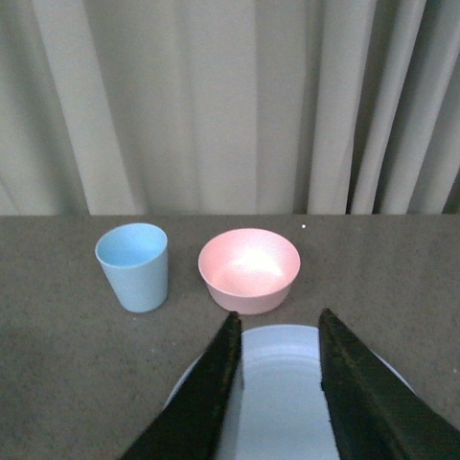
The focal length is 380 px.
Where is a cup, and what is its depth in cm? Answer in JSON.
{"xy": [130, 251], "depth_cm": 44.0}
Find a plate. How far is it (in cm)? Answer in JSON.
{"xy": [284, 421], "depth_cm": 32.8}
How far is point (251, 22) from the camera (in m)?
0.420
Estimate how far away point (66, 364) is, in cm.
38.0
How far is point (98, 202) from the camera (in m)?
0.579
